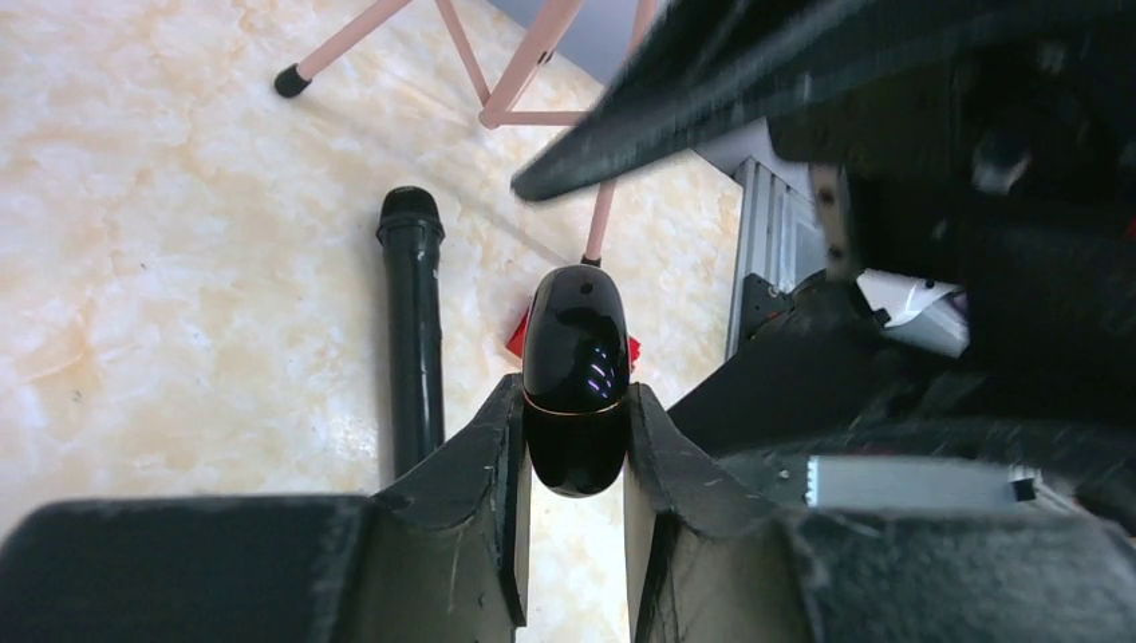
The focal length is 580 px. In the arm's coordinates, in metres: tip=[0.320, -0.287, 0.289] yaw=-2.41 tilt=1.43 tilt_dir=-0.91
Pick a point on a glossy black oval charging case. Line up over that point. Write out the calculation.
Glossy black oval charging case: pixel (578, 348)
Spot straight below the gripper: (577, 396)
Offset right in the image ≈ -0.016 m
Offset up in the image ≈ -0.006 m (measured in the arm's xy plane; from this camera angle, the point appears above the landing spot)
Image right, in the arm's axes = (cos(yaw), sin(yaw)) = (cos(-2.41), sin(-2.41)) = (-0.744, -0.668)
Image up, in the arm's axes = (-sin(yaw), cos(yaw)) = (0.668, -0.744)
Move = offset right * image right + offset up * image up = -0.016 * (-0.744, -0.668) + (-0.006) * (0.668, -0.744) = (0.008, 0.015) m
Target = tip + move = (0.320, -0.287) + (0.008, 0.015) = (0.328, -0.272) m
Length of the move = sqrt(0.008^2 + 0.015^2) = 0.017 m
Lined up already (within 0.02 m)? 0.017 < 0.02, so yes
